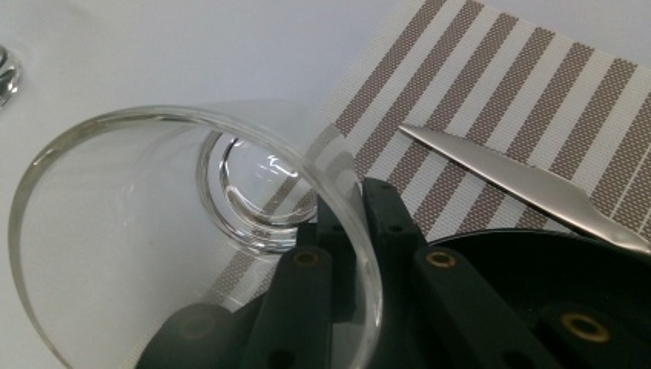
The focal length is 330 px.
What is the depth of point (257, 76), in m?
0.220
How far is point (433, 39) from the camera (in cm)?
20.9
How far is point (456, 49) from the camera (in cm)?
20.5
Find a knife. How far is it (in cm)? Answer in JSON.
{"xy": [528, 188], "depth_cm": 17.3}
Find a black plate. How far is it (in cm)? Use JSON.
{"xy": [538, 260], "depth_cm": 14.3}
